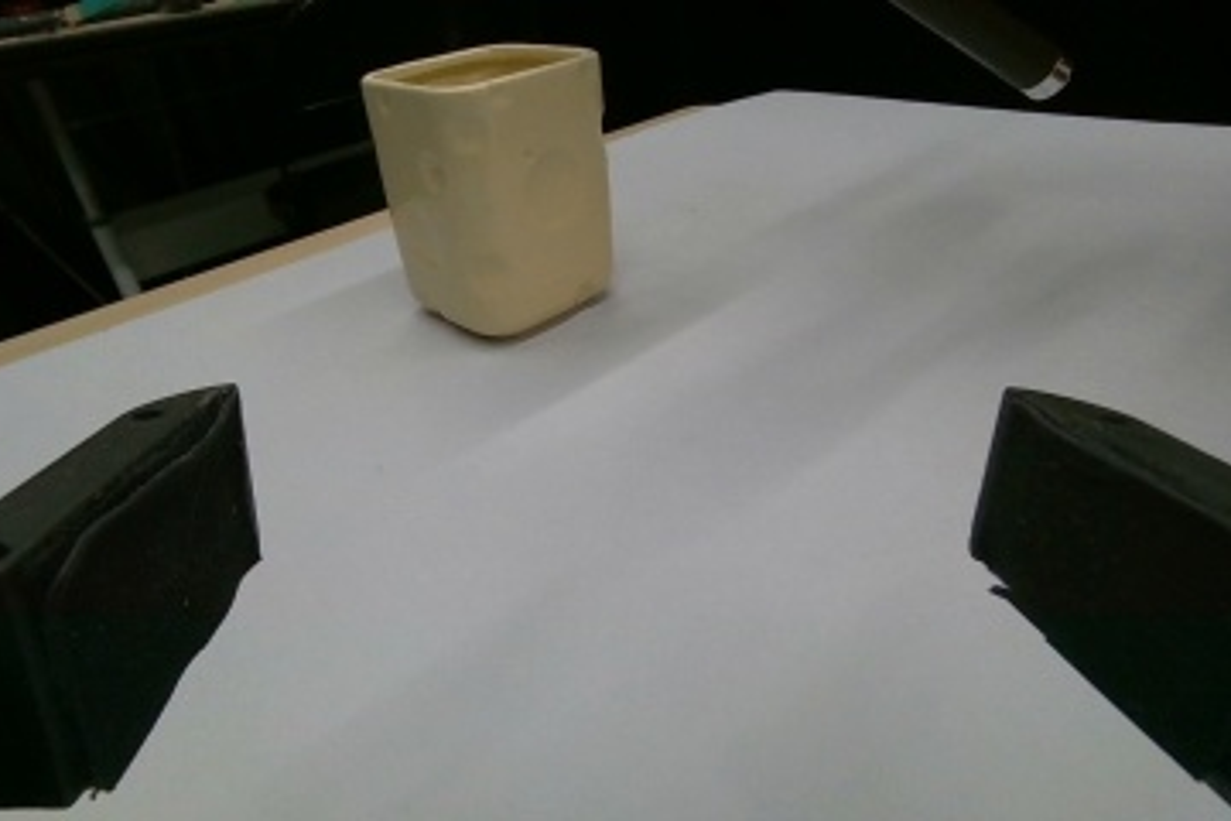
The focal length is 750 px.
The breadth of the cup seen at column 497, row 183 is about 9.8 cm.
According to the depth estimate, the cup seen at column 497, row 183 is 29.4 cm from the camera.
